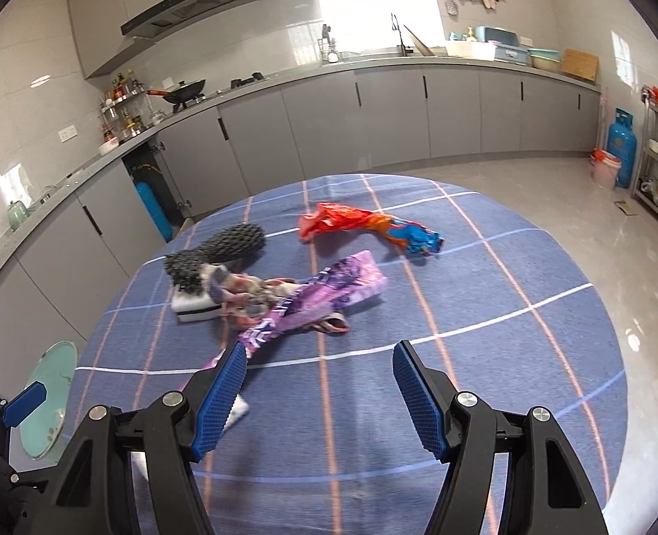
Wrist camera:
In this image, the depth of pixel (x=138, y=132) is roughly 1.60 m.
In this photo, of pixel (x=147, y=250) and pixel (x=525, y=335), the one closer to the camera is pixel (x=525, y=335).
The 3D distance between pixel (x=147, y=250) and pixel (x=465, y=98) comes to 2.10 m.
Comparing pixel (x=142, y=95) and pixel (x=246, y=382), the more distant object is pixel (x=142, y=95).
